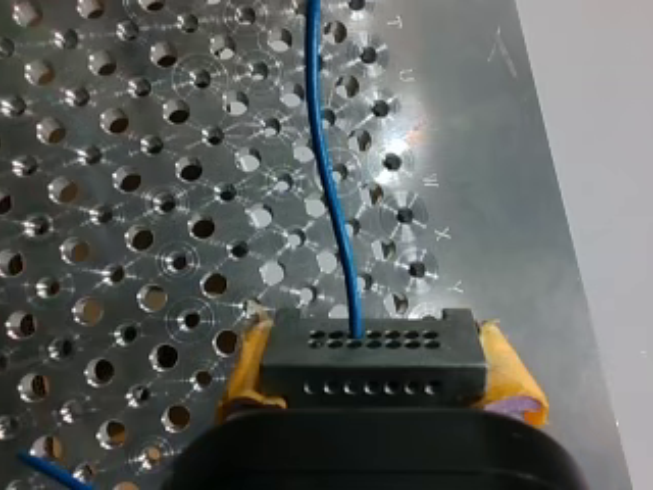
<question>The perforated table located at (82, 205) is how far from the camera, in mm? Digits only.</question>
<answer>207</answer>
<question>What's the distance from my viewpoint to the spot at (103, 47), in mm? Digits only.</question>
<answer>214</answer>
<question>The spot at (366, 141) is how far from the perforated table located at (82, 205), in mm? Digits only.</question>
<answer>98</answer>
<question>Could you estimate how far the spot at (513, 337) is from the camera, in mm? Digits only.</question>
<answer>219</answer>
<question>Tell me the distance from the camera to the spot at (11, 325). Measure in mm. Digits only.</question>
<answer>200</answer>
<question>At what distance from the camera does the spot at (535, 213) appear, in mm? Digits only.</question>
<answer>226</answer>
